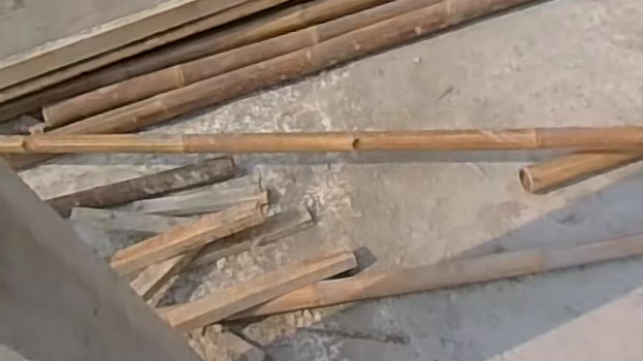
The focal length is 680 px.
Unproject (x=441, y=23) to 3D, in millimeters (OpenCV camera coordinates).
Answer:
(348, -449, 2047)

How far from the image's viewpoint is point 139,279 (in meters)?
1.69

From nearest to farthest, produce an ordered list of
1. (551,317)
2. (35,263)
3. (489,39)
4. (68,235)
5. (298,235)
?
(35,263) < (68,235) < (551,317) < (298,235) < (489,39)

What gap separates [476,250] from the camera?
5.542 ft

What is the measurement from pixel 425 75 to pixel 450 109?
0.16m

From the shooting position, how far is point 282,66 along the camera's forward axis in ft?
6.66

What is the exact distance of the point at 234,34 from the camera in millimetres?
2125

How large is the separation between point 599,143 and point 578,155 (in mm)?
54

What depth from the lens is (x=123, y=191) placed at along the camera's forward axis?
1921 millimetres

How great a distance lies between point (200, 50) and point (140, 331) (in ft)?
3.97

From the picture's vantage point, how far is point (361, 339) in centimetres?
162.1

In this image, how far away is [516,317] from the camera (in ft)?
5.25

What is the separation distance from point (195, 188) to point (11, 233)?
120.5 centimetres

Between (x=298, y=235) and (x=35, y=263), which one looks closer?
(x=35, y=263)

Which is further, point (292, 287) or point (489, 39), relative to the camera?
point (489, 39)

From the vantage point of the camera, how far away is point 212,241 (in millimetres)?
1731

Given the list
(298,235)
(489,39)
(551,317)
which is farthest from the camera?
(489,39)

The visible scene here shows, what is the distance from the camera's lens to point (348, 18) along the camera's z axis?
208.9 cm

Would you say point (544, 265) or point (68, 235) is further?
point (544, 265)

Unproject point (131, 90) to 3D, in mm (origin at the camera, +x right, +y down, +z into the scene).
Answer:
(-565, -262, 2092)

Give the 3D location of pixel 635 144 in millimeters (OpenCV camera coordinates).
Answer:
(776, -84, 1702)

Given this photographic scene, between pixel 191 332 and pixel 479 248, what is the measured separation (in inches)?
29.34

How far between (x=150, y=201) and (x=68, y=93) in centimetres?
43.3
